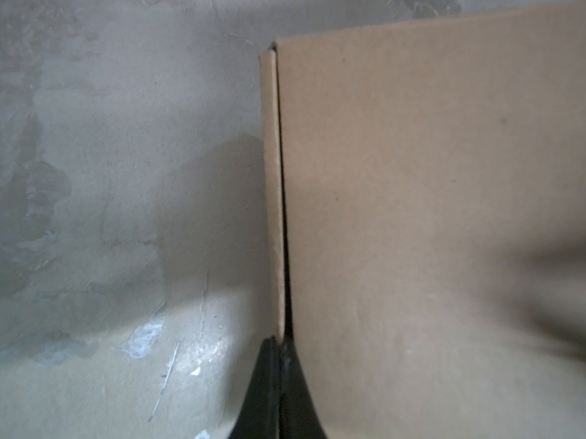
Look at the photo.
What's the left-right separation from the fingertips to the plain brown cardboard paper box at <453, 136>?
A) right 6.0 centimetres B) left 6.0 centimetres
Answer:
A) right 6.0 centimetres
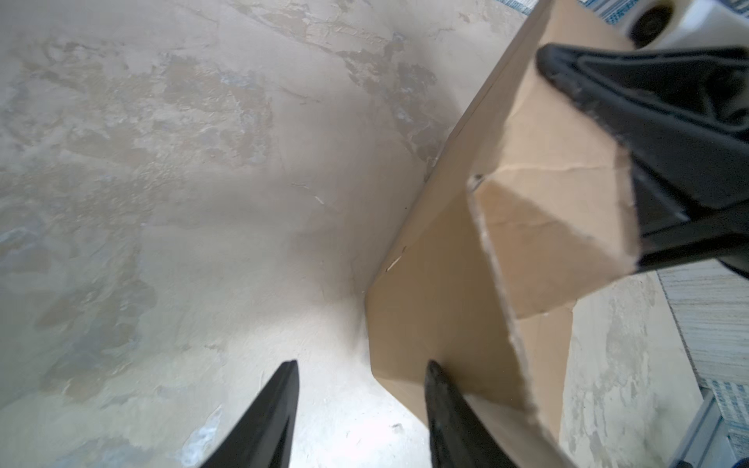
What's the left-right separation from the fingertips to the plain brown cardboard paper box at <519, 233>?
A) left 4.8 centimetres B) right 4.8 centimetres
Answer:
B) right 4.8 centimetres
